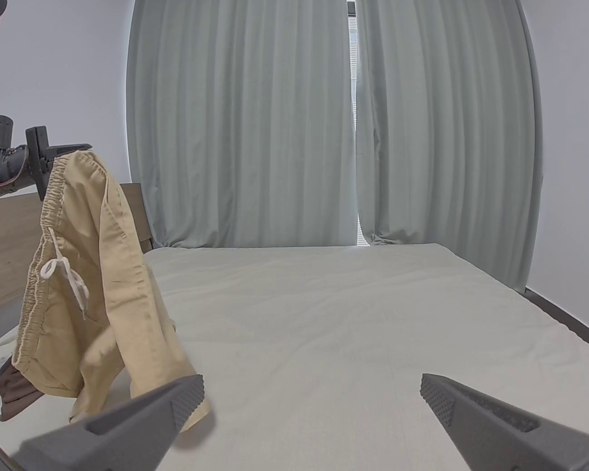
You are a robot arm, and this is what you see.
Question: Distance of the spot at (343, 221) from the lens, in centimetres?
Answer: The spot at (343, 221) sits about 143.1 centimetres away.

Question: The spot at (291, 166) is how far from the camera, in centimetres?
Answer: About 140.3 centimetres from the camera.

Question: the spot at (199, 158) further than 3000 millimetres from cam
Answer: No

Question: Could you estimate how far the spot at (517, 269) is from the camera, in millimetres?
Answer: Around 1281 millimetres.

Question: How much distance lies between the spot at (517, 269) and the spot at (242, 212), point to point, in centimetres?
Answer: Around 200.5 centimetres.

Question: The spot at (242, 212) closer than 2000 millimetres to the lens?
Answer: Yes

